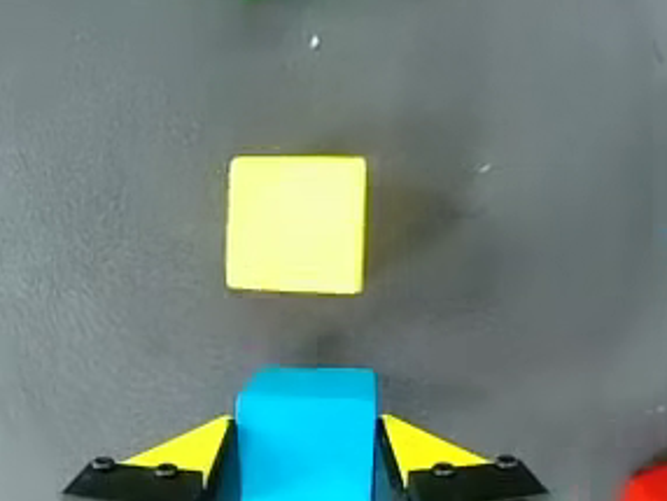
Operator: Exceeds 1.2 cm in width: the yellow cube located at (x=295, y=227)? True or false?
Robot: True
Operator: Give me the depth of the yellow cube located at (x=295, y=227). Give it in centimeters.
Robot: 10.8 cm
